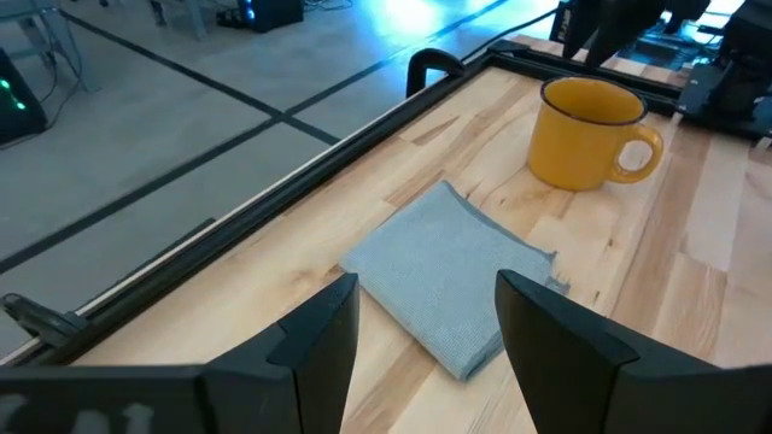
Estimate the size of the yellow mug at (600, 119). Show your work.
True span ≈ 12.8 cm
Endpoints: (589, 188), (607, 82)
Apparent span = √((607 - 589)² + (188 - 82)²) = 108 px
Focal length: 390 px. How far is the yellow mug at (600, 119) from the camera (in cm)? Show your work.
Depth = focal length · true span / apparent span = 390 · 12.8 / 108 = 46.2 cm
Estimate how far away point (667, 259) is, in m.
0.392
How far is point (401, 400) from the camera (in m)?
0.291
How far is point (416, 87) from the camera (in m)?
0.700
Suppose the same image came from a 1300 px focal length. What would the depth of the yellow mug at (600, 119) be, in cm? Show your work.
Depth = focal length · true span / apparent span = 1300 · 12.8 / 108 = 154.1 cm
